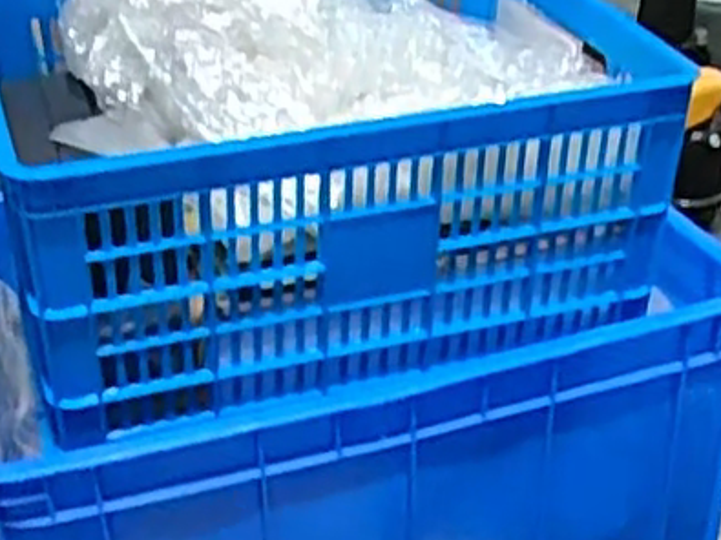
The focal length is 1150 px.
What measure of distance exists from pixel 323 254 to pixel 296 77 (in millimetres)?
139

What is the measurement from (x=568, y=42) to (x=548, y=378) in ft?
0.941

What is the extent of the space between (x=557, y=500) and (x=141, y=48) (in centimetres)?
49.7

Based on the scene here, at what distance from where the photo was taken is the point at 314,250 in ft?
2.509

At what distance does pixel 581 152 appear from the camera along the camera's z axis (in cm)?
79.5

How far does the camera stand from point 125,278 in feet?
2.383

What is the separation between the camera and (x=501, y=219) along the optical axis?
2.621 ft

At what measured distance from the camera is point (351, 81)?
0.832m

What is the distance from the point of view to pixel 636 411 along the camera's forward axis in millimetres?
885

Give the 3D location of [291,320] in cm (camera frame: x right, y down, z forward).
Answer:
(-4.8, 3.5, 78.8)

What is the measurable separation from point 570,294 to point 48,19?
1.491 ft

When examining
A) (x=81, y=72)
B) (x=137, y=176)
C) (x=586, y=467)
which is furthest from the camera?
(x=586, y=467)

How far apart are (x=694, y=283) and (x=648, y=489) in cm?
17.1

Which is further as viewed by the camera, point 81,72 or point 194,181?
point 81,72

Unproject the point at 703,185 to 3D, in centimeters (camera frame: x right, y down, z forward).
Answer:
(39.9, -9.9, 134.6)

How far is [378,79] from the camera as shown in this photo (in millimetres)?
841

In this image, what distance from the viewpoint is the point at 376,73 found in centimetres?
84.6

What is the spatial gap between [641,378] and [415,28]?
32.2 centimetres

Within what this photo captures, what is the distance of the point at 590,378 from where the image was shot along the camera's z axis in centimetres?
84.0

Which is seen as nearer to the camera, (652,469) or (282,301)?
(282,301)

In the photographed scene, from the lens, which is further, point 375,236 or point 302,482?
point 302,482

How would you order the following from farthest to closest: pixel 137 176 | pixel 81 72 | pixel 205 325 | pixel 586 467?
pixel 586 467 → pixel 81 72 → pixel 205 325 → pixel 137 176

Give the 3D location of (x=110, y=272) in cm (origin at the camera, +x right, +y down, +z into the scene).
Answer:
(-15.8, 0.2, 72.1)
